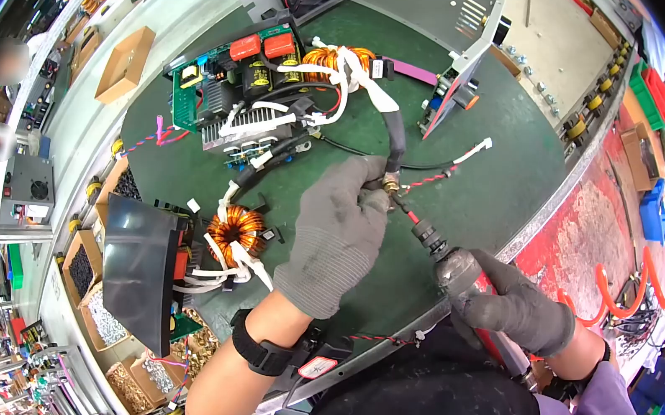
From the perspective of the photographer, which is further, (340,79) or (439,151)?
(439,151)

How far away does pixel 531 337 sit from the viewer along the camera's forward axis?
0.140 metres

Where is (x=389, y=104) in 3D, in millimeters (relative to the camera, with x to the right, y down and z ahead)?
(45, -82, 189)

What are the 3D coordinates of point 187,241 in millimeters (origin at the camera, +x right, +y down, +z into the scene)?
(-168, 37, 262)

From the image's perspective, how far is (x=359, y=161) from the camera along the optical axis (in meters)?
0.208

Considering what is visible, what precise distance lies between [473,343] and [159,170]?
1.578ft

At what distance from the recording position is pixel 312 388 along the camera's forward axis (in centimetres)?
28.8

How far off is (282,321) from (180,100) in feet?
0.788

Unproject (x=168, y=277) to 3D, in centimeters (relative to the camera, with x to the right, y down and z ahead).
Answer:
(-14.8, 6.0, 19.1)

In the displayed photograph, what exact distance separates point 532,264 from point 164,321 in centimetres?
45.2

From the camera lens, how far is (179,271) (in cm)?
20.7

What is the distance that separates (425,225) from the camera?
8.44 inches

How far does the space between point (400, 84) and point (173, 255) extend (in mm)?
332

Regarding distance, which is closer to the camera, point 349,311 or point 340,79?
point 340,79

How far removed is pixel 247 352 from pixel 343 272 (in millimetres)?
102

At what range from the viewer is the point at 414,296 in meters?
0.282

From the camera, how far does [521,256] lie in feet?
0.913

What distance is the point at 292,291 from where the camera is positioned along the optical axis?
0.537ft

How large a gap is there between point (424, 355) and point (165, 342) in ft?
1.011

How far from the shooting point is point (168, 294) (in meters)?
0.194
